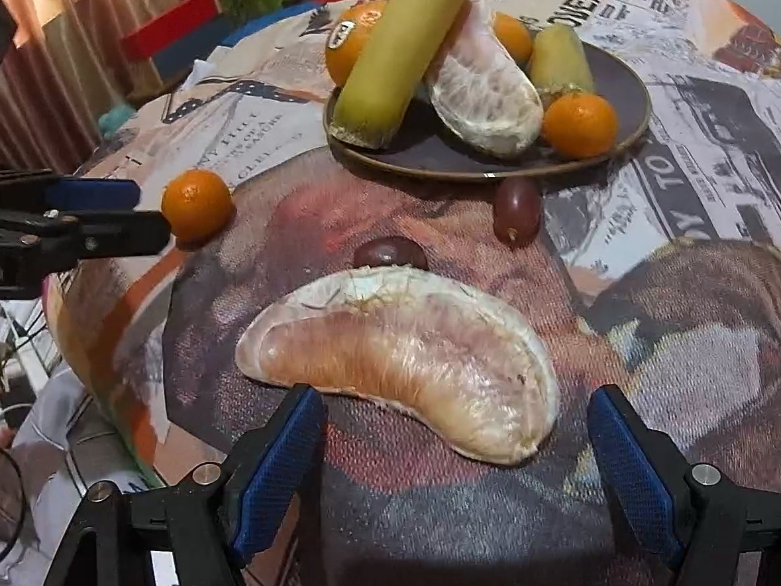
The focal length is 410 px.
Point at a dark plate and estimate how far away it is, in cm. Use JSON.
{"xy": [631, 87], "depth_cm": 20.8}
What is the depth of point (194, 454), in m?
0.11
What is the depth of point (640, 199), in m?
0.17
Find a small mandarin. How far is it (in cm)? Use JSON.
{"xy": [579, 123], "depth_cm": 15.7}
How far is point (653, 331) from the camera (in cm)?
12.9
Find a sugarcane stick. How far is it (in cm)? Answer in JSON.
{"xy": [398, 54], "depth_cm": 17.4}
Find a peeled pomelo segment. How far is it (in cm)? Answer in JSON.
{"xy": [398, 358], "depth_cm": 11.5}
